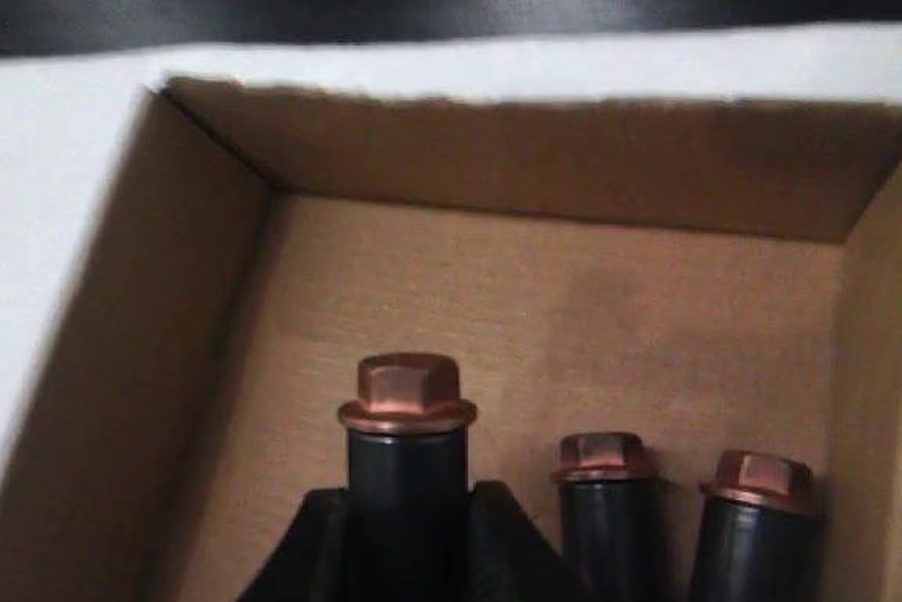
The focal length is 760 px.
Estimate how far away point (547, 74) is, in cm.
18.2
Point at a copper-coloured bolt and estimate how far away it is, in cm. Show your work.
Position in the image: (409, 391)
Opposite edges: (407, 353), (407, 433)
Apparent size = 433 − 353 = 80 px
Real size ≈ 1.2 cm
Depth = focal length × real size ÷ apparent size = 760 × 1.2 ÷ 80 = 11.4 cm
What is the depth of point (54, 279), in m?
0.204
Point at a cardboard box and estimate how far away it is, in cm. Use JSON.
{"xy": [674, 273], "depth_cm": 17.6}
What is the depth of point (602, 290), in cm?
17.9
